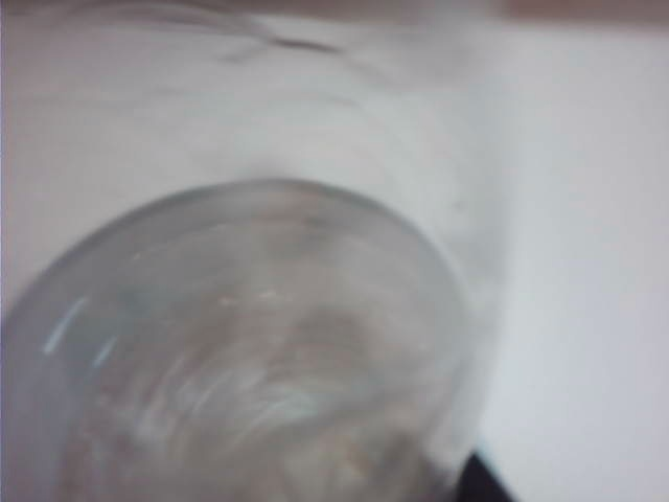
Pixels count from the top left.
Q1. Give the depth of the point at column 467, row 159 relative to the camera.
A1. 11.1 inches

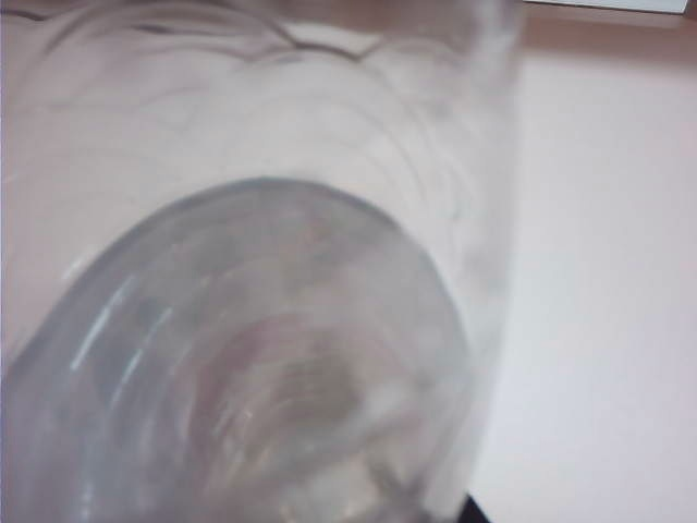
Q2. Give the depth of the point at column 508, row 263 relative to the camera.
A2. 10.0 inches

